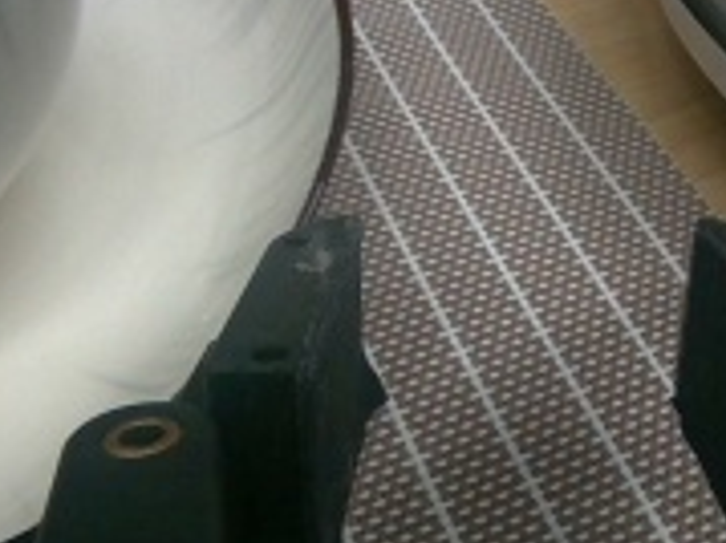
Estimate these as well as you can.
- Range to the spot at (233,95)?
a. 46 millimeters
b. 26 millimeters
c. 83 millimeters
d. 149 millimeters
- d. 149 millimeters
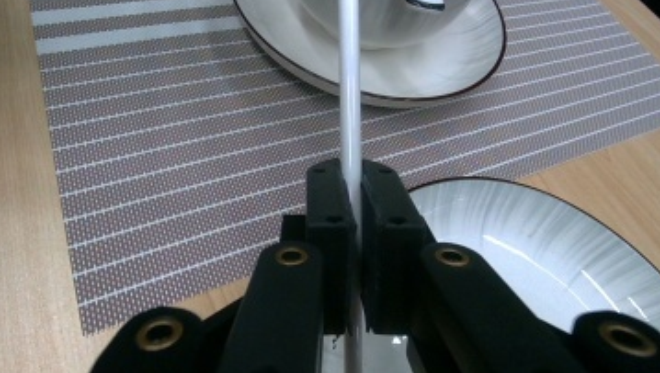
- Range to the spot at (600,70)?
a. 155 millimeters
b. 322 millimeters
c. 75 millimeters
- b. 322 millimeters
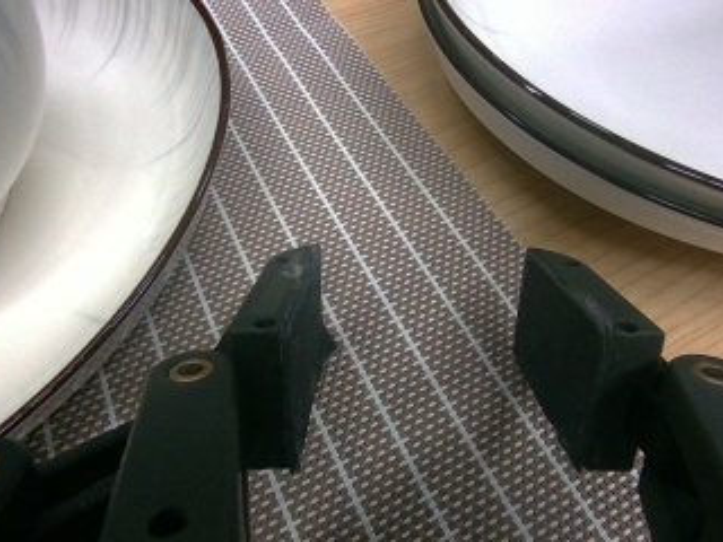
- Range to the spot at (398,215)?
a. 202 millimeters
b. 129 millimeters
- b. 129 millimeters
